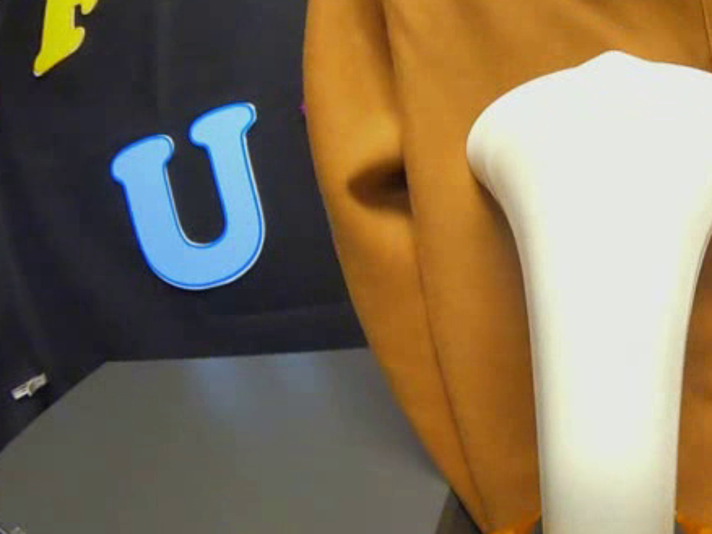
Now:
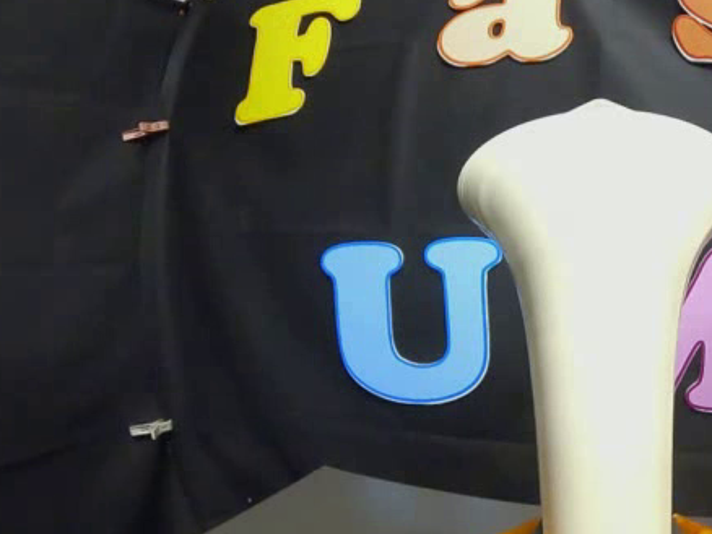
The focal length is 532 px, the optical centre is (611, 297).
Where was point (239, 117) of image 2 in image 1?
[36, 69]
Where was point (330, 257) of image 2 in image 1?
[118, 164]
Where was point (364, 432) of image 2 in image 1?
[178, 328]
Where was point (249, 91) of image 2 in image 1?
[42, 45]
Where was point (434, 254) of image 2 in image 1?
[198, 131]
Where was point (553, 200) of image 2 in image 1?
moved
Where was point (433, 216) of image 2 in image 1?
[195, 98]
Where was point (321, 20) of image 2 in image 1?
out of view
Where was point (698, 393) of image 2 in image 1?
hidden
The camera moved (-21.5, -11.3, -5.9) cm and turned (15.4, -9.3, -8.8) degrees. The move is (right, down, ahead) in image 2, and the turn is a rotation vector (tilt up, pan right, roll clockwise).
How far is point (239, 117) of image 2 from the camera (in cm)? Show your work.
Match in image 1: (36, 69)
Lens distortion: too large to triangulate
Depth by eye ≈ 79.2 cm
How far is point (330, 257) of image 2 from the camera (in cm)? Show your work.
Match in image 1: (118, 164)
Lens distortion: too large to triangulate
Depth by eye ≈ 81.7 cm
